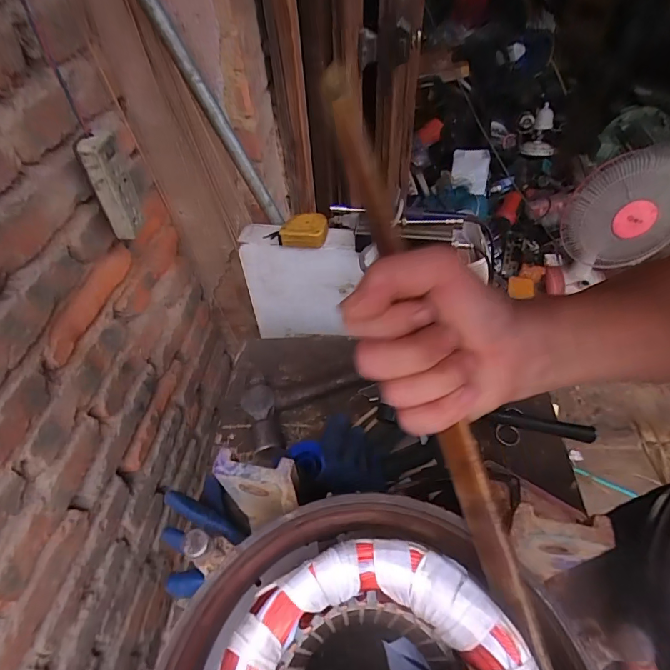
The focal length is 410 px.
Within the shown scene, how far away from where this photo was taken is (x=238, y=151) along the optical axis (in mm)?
637

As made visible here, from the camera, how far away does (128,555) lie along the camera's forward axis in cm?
69.2

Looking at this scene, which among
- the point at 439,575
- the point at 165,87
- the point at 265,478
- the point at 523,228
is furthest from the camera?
the point at 523,228

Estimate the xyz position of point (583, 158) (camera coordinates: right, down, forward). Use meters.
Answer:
(1.234, -0.877, 2.025)

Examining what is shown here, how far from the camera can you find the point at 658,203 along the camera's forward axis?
1324 millimetres

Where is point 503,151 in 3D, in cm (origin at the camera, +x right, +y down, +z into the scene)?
(79.1, -86.2, 192.1)

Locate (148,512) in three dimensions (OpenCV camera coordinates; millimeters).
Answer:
(-336, 320, 735)

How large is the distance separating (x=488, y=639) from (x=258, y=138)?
0.741m

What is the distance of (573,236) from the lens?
4.772 ft

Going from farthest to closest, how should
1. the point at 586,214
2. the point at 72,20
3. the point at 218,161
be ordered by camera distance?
the point at 586,214 → the point at 218,161 → the point at 72,20

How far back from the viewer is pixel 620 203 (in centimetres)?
131.2

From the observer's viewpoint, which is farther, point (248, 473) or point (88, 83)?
point (88, 83)

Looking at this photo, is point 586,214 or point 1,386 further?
point 586,214

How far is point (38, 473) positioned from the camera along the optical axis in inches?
19.79

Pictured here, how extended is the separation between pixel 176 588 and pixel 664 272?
20.09 inches

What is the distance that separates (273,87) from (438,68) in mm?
1593

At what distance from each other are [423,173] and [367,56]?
1138 mm

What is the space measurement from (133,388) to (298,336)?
11.23 inches

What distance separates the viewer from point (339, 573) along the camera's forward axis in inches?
8.98

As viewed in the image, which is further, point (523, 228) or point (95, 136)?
point (523, 228)

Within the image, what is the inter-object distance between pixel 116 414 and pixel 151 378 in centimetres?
9.4

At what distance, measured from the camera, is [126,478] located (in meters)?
0.681

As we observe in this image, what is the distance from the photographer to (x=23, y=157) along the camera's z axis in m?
0.463
